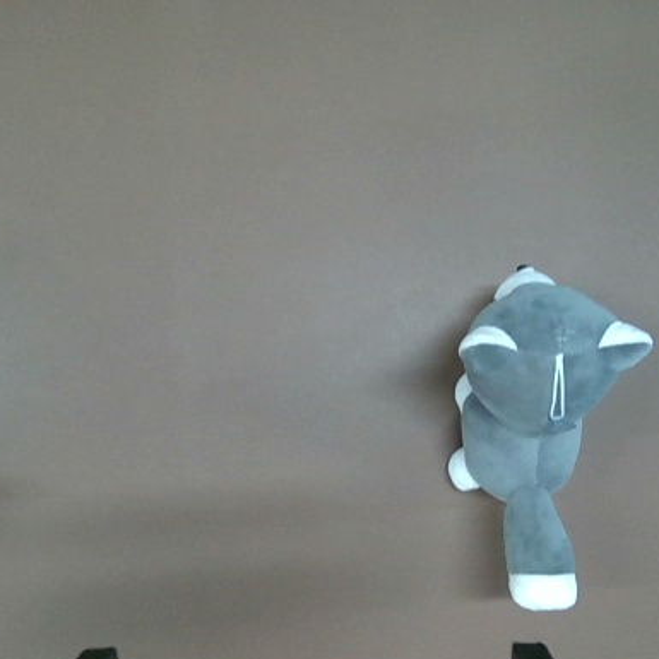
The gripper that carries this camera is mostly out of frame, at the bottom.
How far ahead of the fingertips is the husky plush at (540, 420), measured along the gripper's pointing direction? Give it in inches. around 13.1 inches
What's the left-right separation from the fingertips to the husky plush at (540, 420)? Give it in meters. 0.148 meters right
